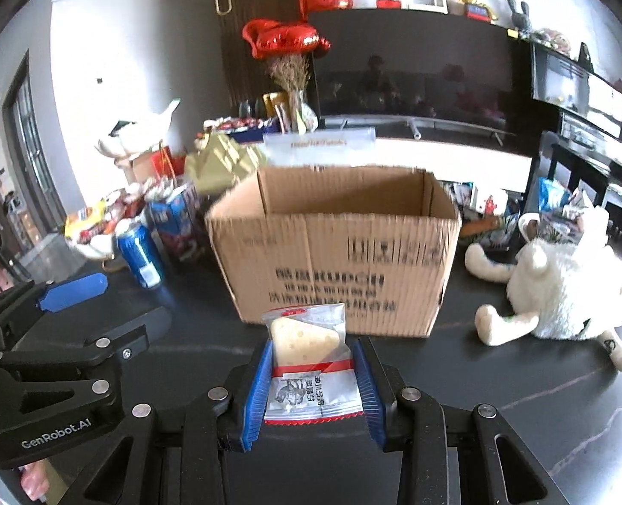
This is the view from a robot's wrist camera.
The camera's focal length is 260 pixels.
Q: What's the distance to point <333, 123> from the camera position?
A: Roughly 58.6 inches
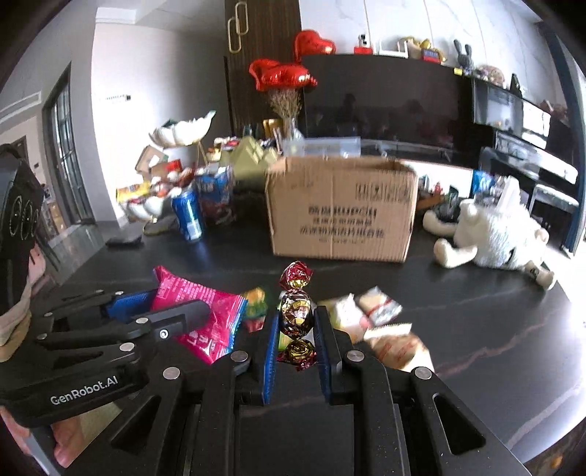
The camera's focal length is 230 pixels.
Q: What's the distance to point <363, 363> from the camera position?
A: Roughly 2.9 inches
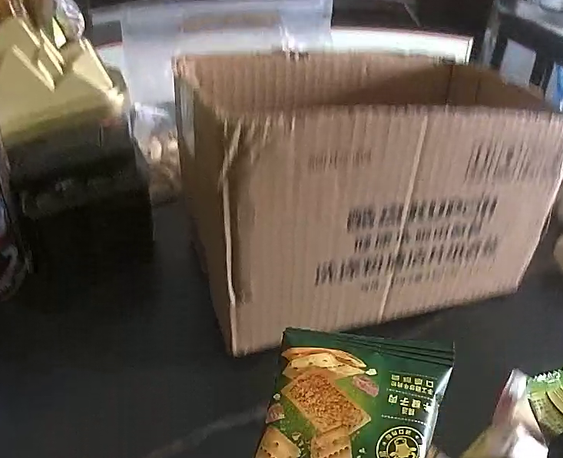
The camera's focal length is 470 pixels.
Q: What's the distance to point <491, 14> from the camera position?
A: Roughly 55.0 inches
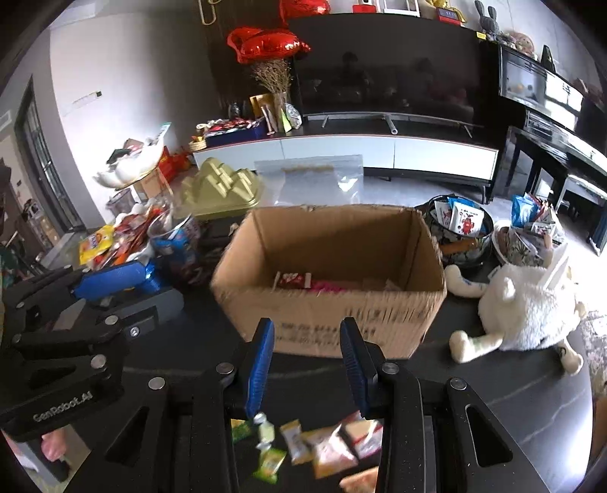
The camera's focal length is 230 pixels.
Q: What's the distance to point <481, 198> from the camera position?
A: Roughly 47.5 inches
